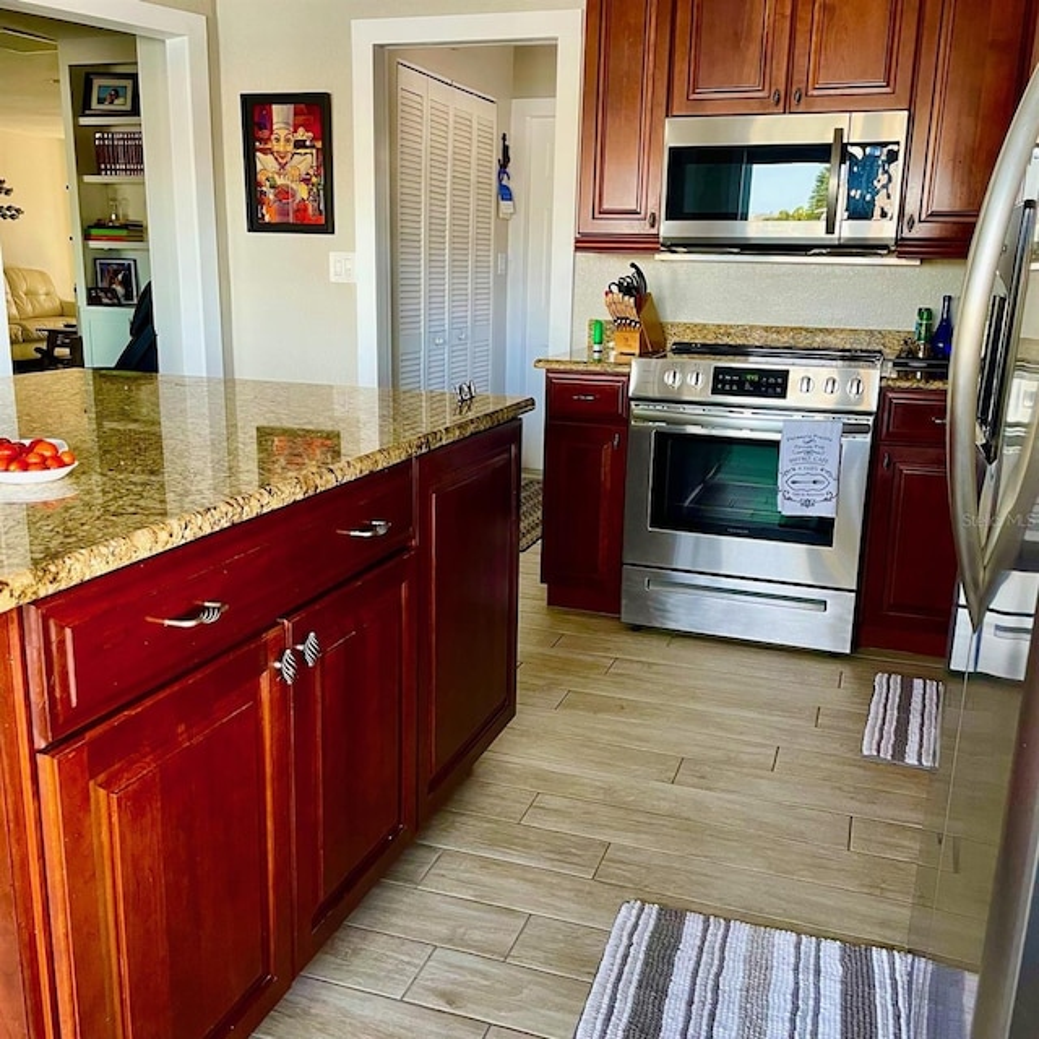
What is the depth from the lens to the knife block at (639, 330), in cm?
372.5
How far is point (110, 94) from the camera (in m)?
5.027
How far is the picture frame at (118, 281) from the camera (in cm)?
542.2
